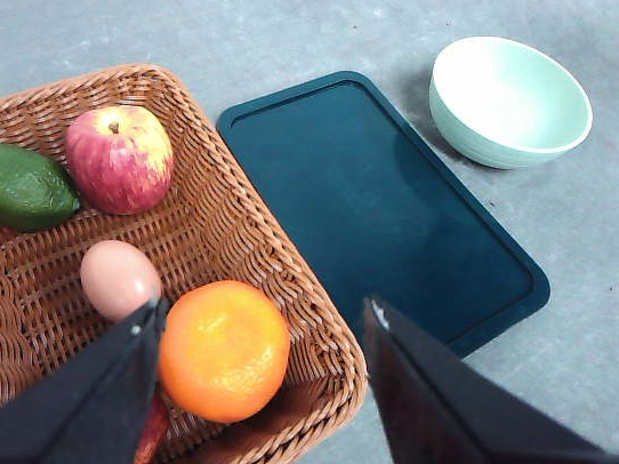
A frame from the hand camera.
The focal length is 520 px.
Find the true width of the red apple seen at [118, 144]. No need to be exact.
The span of the red apple seen at [118, 144] from edge to edge is 7 cm.
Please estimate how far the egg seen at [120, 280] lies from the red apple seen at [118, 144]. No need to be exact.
The vector from the egg seen at [120, 280] to the red apple seen at [118, 144] has a length of 9 cm.
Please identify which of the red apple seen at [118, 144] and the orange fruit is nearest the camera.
In this photo, of the red apple seen at [118, 144] and the orange fruit, the one closer to the camera is the orange fruit.
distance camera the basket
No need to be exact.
The basket appears at a camera distance of 33 cm.
